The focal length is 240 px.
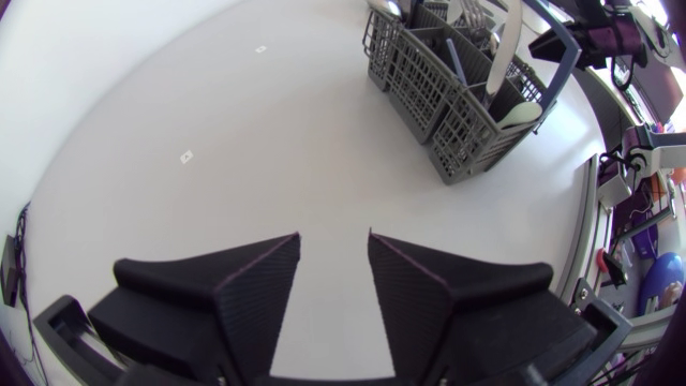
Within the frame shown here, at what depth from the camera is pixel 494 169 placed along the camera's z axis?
0.278 m

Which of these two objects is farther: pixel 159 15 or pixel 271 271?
pixel 159 15

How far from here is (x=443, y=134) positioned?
25.2cm

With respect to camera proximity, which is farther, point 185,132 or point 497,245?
point 185,132

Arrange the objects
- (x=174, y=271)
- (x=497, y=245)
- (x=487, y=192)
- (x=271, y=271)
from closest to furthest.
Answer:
(x=174, y=271), (x=271, y=271), (x=497, y=245), (x=487, y=192)

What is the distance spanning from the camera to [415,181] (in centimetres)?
27.1

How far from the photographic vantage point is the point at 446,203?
259 mm

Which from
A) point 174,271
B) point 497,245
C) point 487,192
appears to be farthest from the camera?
point 487,192

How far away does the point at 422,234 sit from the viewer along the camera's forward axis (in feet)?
0.799

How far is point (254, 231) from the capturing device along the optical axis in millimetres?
245

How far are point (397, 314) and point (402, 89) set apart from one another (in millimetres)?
271

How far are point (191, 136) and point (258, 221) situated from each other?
16.7cm

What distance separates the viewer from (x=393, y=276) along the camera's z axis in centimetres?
7.8

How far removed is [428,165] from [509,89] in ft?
0.492

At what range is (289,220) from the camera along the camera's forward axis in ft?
0.825

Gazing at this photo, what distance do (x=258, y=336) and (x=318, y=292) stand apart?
0.545ft

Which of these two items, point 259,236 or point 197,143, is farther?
point 197,143

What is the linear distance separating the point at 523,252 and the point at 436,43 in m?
0.303

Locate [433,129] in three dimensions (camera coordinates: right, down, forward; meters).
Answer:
(0.117, -0.053, 0.263)

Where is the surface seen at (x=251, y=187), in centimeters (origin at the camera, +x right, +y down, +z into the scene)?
(-9.3, 1.4, 26.7)

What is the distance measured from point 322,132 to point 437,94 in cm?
14.6

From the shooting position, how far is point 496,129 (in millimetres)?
185

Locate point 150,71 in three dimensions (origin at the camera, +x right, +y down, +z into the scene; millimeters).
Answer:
(-396, -225, 383)
